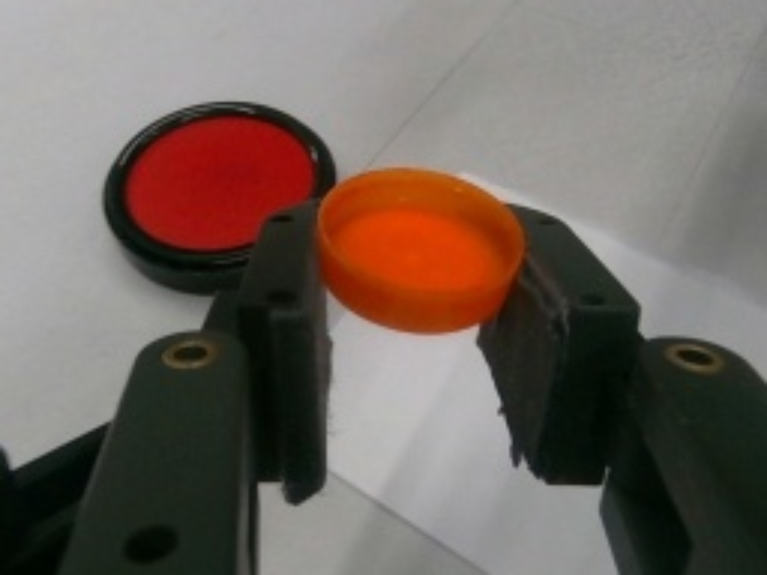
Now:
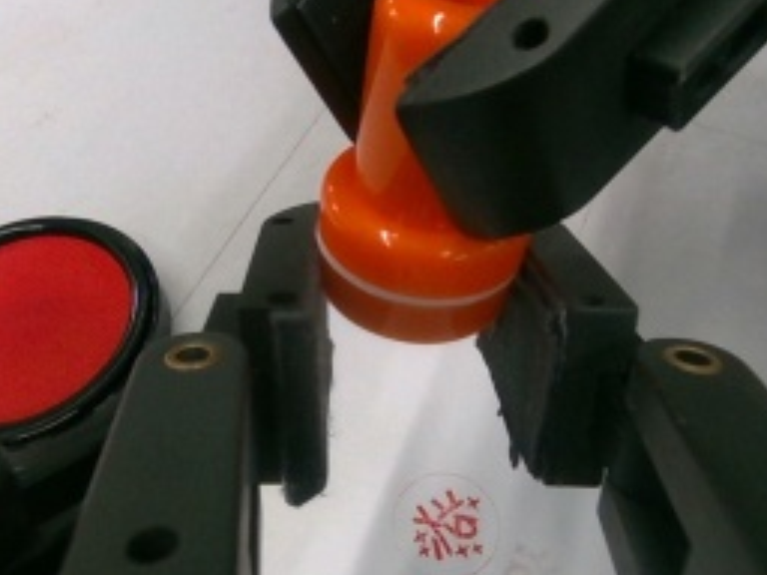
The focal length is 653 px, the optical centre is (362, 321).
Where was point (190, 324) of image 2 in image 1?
hidden
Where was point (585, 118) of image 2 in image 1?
moved
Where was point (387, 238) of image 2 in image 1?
moved
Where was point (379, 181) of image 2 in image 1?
moved
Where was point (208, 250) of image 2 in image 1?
[365, 149]
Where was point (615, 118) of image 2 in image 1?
moved
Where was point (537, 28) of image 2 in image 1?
moved
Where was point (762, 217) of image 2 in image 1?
out of view
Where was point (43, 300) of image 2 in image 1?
[236, 165]
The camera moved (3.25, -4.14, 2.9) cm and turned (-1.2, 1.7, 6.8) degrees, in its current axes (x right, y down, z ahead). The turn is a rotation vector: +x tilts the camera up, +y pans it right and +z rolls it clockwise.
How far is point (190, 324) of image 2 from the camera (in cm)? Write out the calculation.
In image 1: hidden, so can't triangulate
Depth by eye ≈ 17.7 cm
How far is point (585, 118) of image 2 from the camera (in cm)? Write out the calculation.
In image 1: it moved, so can't triangulate
Depth by eye ≈ 5.8 cm
